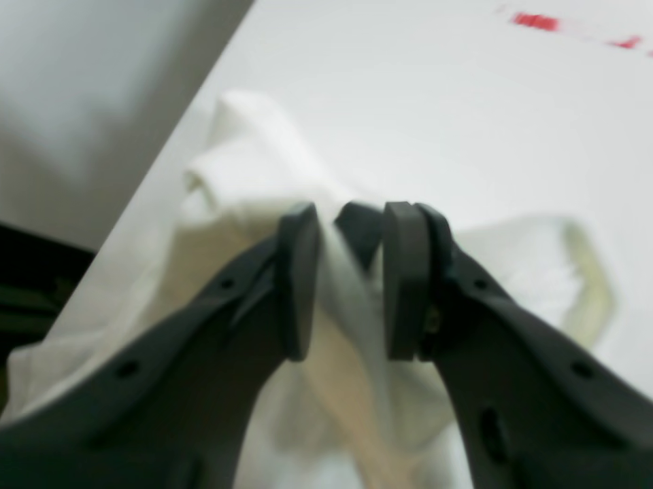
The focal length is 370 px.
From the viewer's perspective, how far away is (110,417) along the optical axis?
0.05m

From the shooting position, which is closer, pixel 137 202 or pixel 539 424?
pixel 539 424

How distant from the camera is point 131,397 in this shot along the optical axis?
0.06m

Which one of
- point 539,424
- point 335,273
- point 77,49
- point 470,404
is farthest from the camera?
point 77,49

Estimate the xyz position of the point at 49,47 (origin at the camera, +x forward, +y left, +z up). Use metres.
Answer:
(0.333, 0.234, 0.168)

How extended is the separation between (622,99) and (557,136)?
3.3cm

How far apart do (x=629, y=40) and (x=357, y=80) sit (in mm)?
131

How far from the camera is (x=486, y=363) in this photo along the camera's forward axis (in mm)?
74

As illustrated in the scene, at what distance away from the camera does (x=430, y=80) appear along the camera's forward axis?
0.19 m

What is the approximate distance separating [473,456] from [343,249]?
72mm

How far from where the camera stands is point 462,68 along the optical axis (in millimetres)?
182

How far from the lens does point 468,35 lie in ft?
0.61

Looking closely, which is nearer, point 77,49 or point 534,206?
point 534,206

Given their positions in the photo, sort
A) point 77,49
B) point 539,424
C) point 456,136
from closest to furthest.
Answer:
point 539,424 → point 456,136 → point 77,49

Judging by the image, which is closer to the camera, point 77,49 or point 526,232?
point 526,232

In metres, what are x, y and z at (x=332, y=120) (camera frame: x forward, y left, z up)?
(0.198, -0.004, 0.066)

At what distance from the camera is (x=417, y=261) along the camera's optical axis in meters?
0.09

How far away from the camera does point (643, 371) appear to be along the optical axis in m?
0.12

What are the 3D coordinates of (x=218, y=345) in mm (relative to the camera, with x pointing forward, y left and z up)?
(75, 21, -20)

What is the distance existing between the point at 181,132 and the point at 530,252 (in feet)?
0.67

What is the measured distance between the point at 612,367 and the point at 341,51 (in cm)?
20.1

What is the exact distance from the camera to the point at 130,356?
6.6cm

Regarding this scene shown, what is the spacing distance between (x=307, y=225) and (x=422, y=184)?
0.08 meters
